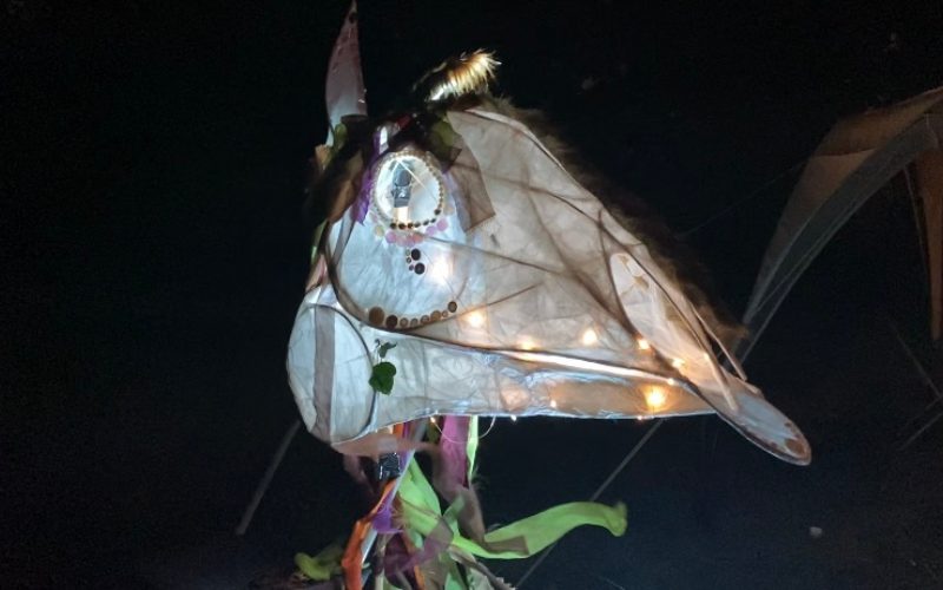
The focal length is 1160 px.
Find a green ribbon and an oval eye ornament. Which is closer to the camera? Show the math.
Green ribbon: pixel (510, 533), depth ≈ 181.3 cm
Oval eye ornament: pixel (408, 189), depth ≈ 162.3 cm
Depths: 162.3 < 181.3
Closer: oval eye ornament
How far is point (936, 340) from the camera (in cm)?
186.8
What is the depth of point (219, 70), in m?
1.843
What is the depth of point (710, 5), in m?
1.817
